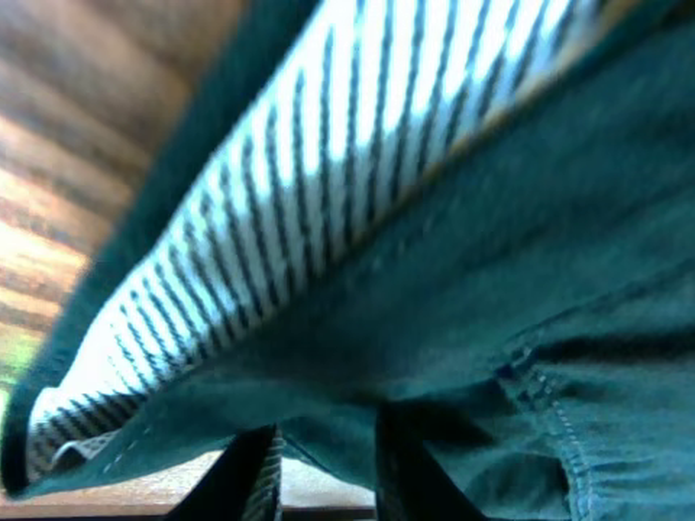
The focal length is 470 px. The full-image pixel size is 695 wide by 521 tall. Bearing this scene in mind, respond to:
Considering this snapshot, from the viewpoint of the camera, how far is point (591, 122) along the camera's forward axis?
47mm

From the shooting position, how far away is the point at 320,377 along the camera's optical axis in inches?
3.13

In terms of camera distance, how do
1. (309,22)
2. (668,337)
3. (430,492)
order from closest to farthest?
(309,22) → (430,492) → (668,337)

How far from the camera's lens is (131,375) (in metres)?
0.073

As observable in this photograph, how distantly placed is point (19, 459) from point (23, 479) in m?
0.016

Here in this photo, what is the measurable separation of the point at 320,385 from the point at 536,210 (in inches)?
1.84

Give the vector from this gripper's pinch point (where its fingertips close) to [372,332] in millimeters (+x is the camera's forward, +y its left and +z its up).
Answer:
(-23, -8, 23)

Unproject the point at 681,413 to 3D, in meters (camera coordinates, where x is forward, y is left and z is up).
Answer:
(0.104, -0.073, -0.034)

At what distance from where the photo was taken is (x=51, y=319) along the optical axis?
2.31 inches

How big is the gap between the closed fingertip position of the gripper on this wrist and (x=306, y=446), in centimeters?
1.8

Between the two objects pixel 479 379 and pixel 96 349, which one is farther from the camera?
pixel 479 379

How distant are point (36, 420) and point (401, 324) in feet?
0.224

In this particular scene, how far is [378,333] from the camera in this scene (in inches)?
2.86

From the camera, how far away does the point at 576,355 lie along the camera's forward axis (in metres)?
0.084

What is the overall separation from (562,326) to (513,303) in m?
0.016

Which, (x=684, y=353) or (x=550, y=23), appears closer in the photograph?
(x=550, y=23)

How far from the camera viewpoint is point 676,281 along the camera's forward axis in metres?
0.075

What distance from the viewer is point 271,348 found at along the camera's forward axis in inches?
2.83

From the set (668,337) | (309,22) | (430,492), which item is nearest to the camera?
(309,22)

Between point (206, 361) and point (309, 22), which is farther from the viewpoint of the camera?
point (206, 361)

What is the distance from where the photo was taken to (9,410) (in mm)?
79

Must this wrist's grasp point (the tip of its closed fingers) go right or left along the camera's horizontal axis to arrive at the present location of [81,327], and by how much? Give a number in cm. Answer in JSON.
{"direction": "left", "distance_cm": 3.1}

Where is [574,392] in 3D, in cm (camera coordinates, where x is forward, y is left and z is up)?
(9.2, -4.4, -2.6)

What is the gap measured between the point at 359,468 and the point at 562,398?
0.054m

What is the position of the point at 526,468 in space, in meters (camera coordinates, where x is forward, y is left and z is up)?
(0.129, -0.049, -0.057)

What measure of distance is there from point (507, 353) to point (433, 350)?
14 mm

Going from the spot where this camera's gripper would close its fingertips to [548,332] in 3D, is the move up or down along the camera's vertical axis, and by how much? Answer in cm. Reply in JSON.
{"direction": "up", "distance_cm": 2.2}
